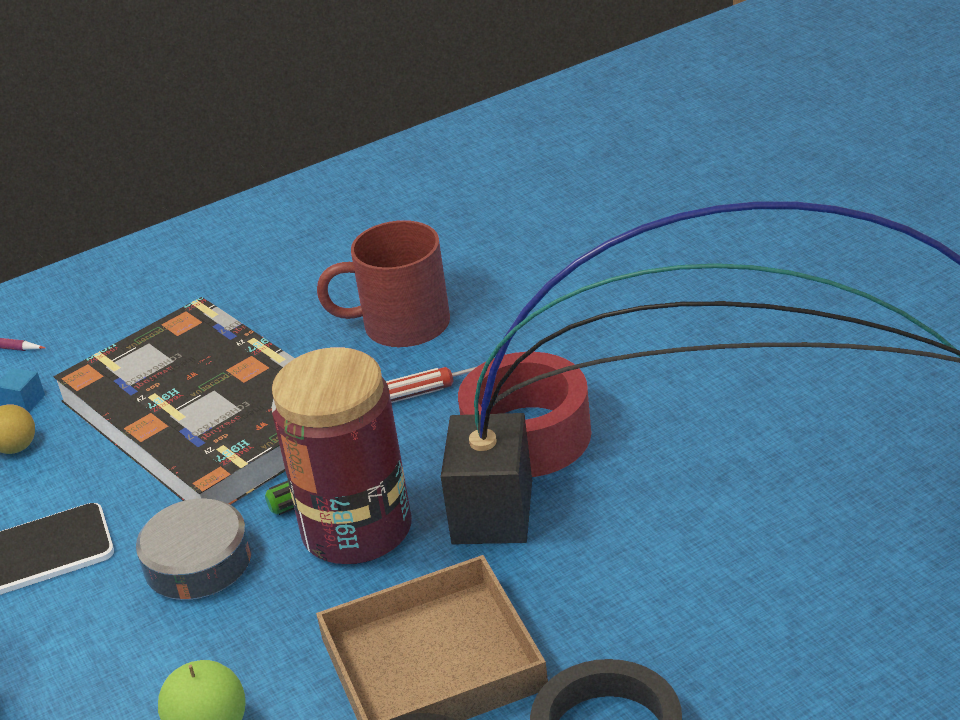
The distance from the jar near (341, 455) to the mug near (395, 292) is 1 foot.
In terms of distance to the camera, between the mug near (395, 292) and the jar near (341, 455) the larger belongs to the mug.
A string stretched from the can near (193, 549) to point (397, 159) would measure 2 feet.
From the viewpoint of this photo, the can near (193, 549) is 4 feet away.
